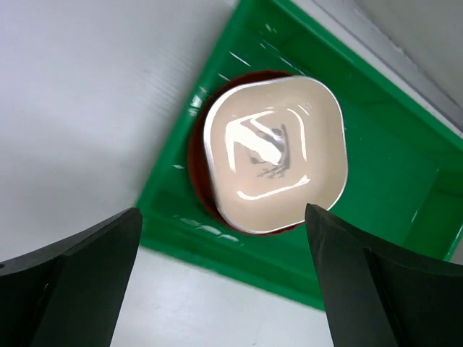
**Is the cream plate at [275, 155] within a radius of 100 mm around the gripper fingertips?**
No

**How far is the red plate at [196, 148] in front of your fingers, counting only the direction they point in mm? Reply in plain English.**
Estimated 107 mm.

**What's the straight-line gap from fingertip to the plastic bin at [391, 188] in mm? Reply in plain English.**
About 308 mm.

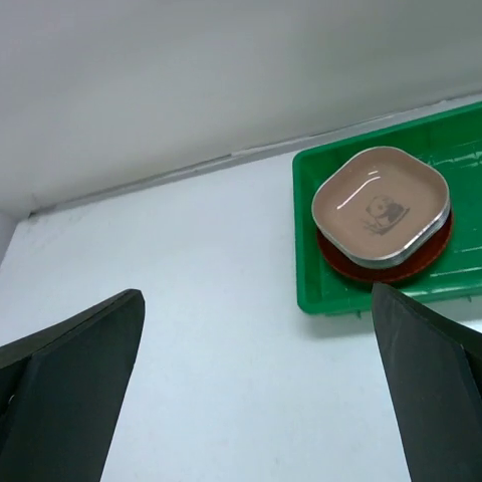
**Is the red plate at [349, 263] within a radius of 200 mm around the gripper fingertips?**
No

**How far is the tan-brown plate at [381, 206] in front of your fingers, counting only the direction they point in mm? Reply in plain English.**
Estimated 269 mm.

